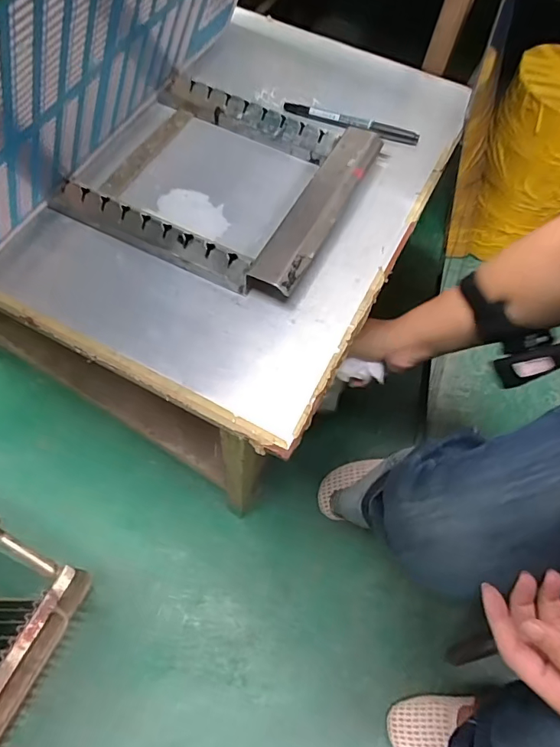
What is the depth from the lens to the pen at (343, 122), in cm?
47.2
